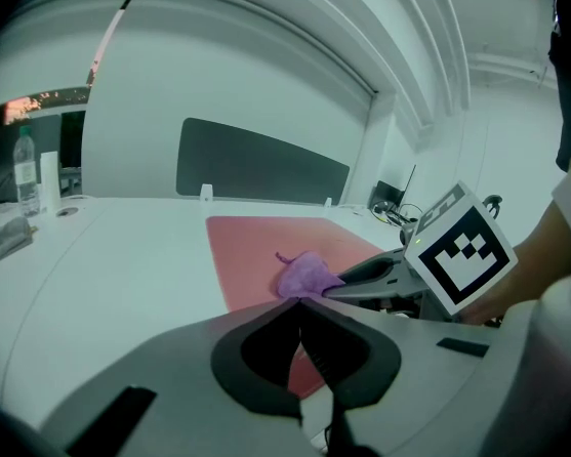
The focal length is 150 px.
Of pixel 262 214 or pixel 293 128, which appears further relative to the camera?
pixel 293 128

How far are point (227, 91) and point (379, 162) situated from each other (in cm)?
112.3

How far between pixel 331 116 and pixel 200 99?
79.6 cm

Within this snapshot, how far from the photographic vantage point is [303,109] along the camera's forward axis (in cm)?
76.1

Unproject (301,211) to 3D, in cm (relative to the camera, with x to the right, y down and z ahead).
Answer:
(6.6, -6.9, 62.0)

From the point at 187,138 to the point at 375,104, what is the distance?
143.0 cm

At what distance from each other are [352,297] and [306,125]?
0.969 m

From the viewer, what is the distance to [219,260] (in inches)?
9.28

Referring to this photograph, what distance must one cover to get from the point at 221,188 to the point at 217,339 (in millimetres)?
508

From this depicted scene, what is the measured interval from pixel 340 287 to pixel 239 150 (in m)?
0.492

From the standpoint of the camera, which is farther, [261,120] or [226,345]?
[261,120]

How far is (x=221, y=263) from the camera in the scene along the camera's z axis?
0.231m

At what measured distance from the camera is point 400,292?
10.0 cm

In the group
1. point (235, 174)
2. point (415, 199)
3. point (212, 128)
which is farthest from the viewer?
point (415, 199)

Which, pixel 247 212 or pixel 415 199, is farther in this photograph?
pixel 415 199

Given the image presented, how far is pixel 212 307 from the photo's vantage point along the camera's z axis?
159 mm

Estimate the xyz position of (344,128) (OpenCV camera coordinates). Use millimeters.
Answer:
(431, -741, 969)

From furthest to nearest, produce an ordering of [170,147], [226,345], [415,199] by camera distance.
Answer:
[415,199] → [170,147] → [226,345]

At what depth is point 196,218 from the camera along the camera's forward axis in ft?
1.171

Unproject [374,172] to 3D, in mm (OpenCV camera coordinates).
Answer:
(702, -443, 1067)

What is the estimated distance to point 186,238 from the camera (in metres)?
0.272

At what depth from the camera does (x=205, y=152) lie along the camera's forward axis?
1.364 ft

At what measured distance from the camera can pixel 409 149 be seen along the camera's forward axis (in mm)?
1295
